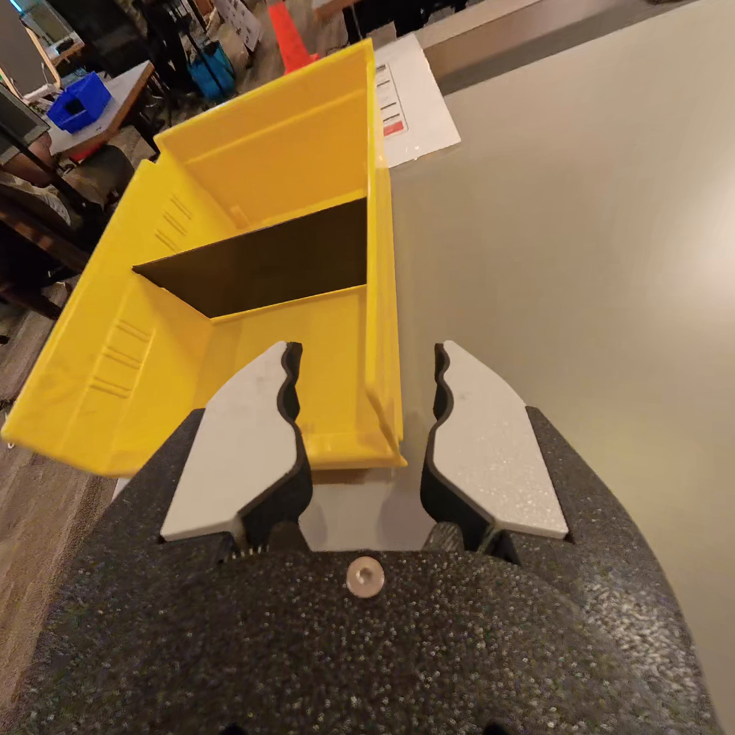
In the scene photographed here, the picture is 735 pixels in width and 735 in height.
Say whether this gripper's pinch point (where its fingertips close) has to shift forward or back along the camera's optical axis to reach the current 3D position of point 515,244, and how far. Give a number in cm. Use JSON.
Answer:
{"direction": "forward", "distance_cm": 9.6}

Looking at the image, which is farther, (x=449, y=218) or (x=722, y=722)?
(x=449, y=218)

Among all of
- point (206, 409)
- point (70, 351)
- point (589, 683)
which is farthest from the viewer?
point (70, 351)

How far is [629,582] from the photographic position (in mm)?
53

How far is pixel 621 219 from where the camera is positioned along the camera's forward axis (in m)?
0.220

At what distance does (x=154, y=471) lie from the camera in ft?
0.234

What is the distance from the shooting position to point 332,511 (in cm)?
19.7

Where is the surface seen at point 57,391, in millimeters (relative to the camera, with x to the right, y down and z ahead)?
(-185, 14, 184)

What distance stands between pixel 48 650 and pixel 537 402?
207 mm

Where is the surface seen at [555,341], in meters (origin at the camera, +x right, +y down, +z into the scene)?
(0.121, -0.017, 0.198)

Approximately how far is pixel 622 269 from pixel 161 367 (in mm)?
343

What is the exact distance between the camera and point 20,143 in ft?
3.831

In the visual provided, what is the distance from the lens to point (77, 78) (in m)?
3.170

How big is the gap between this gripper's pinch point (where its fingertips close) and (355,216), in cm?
10.6

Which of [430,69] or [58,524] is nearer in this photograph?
[430,69]

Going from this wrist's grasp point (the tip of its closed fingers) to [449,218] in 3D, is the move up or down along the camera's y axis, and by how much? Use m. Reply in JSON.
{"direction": "up", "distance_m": 0.121}

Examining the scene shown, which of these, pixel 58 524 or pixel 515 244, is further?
pixel 58 524

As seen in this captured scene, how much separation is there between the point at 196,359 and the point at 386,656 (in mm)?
288

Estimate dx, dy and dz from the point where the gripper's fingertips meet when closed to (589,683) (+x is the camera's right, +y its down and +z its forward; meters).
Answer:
(0.029, 0.051, -0.104)

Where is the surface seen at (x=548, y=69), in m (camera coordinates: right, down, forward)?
(0.184, -0.303, 0.314)

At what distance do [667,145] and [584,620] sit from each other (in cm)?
34.1

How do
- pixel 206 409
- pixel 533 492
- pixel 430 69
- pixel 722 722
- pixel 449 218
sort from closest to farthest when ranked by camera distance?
pixel 533 492 → pixel 206 409 → pixel 722 722 → pixel 449 218 → pixel 430 69

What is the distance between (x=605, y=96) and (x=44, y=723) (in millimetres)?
449

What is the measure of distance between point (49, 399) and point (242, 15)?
430.8cm

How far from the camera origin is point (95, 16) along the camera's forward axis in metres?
2.369

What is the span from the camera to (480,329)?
0.714 feet

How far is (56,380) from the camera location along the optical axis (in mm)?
184
